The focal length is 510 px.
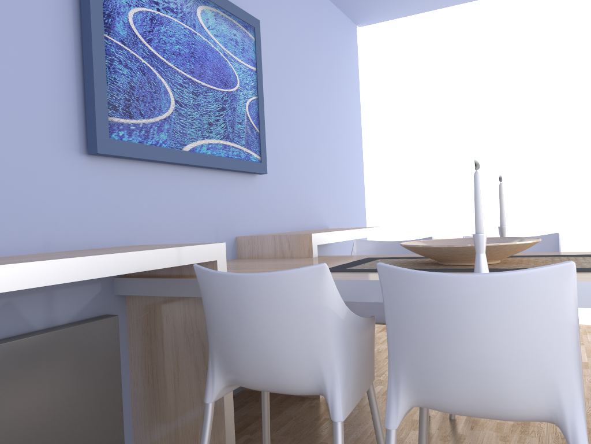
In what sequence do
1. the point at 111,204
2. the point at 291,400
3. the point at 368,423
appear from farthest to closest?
1. the point at 291,400
2. the point at 368,423
3. the point at 111,204

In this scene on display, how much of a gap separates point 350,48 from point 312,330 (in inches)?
147

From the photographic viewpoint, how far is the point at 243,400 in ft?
8.63

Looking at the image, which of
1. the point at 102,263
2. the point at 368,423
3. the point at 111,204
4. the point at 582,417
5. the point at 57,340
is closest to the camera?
the point at 582,417

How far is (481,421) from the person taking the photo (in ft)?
7.30

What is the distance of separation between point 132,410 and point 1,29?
4.84ft

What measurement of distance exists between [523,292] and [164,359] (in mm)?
1396

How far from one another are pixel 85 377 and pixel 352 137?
327 cm

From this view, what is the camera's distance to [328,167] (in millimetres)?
4004

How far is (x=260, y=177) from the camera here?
3.07 meters

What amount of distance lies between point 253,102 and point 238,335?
177 cm

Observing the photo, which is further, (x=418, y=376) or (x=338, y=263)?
(x=338, y=263)

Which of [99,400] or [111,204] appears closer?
[99,400]

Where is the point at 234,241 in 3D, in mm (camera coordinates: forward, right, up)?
(2792, -335, -105)

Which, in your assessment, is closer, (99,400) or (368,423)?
(99,400)

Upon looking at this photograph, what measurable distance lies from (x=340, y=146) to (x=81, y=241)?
2.73 meters

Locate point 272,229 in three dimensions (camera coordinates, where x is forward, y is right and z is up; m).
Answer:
(3.18, -0.14, -0.05)

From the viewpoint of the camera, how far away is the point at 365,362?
5.10 feet

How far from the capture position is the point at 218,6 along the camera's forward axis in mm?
2636

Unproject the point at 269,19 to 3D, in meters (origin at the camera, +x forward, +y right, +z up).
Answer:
(3.26, -0.17, 1.29)

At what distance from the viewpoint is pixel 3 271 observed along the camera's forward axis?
1148 mm

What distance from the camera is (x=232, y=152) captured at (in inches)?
106

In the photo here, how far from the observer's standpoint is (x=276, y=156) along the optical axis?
326 cm
